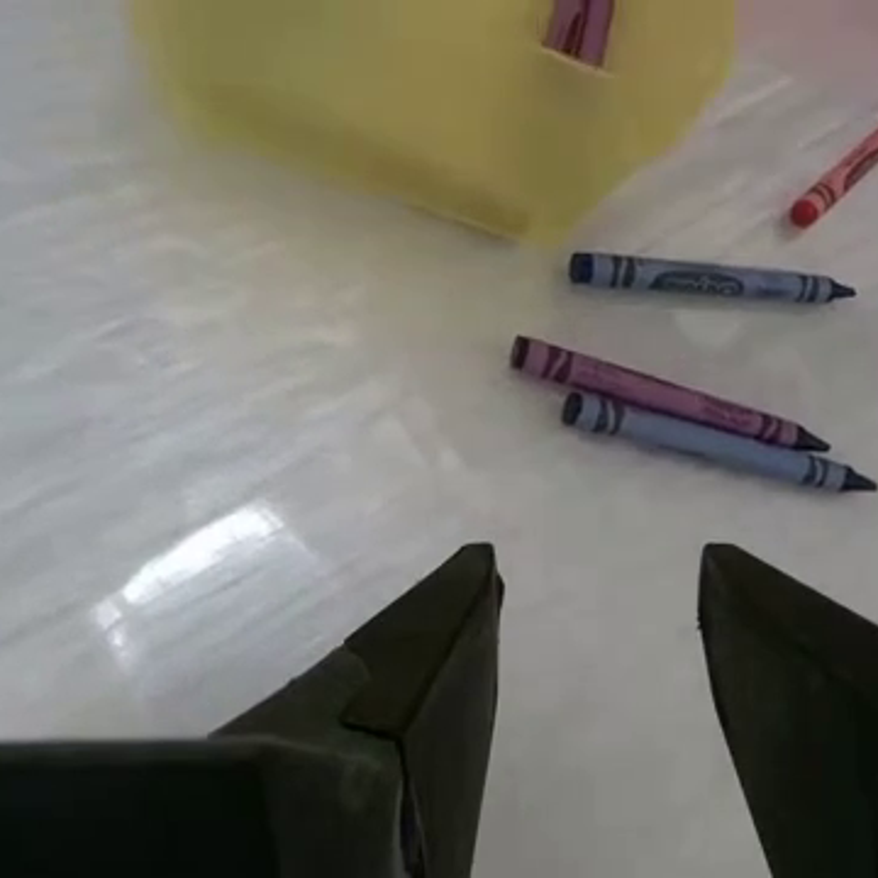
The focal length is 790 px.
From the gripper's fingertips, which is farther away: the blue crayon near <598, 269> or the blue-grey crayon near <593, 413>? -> The blue crayon.
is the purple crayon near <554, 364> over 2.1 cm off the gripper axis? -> No.
